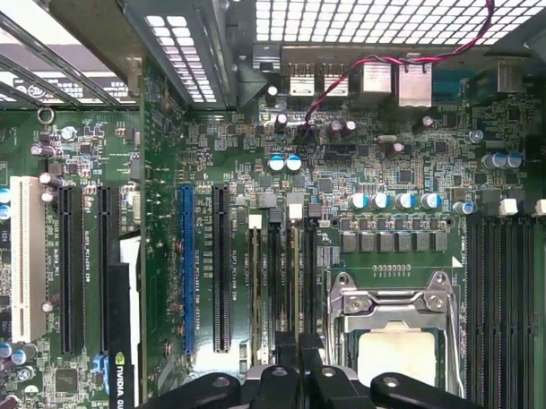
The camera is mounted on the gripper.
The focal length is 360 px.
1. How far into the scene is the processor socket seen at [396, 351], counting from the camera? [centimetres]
Approximately 19.3 centimetres.
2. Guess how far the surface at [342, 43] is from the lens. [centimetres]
16.5 centimetres from the camera.
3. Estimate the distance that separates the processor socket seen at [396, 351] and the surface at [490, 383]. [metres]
Roughly 0.061 metres in a straight line.
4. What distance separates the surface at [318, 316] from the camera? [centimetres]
Roughly 19.8 centimetres from the viewpoint.
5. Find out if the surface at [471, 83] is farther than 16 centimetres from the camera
Yes
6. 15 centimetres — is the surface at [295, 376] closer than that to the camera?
Yes
